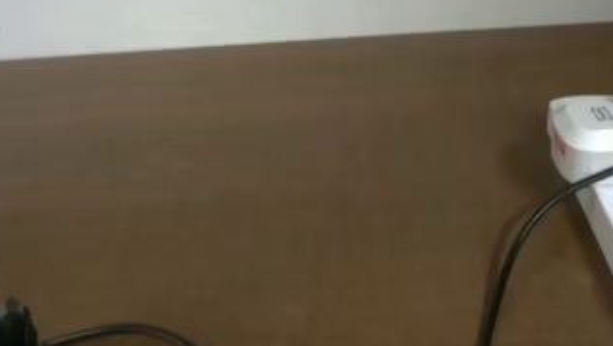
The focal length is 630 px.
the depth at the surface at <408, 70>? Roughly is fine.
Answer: Approx. 55 cm
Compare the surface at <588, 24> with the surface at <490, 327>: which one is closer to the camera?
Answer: The surface at <490, 327>
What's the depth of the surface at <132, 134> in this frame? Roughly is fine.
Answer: Approx. 51 cm
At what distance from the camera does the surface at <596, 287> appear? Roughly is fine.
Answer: Approx. 32 cm
